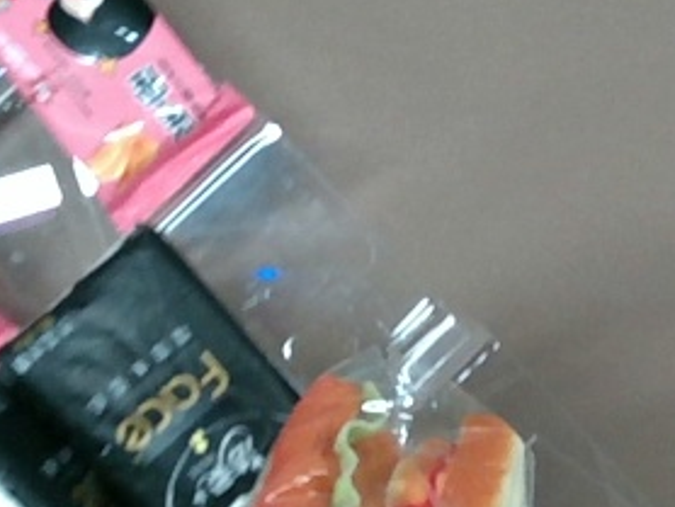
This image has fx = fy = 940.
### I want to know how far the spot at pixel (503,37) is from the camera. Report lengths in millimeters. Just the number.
366

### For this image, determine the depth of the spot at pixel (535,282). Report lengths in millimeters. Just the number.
365

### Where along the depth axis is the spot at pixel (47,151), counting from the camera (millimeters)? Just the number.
359

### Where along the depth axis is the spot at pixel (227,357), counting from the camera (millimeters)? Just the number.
246

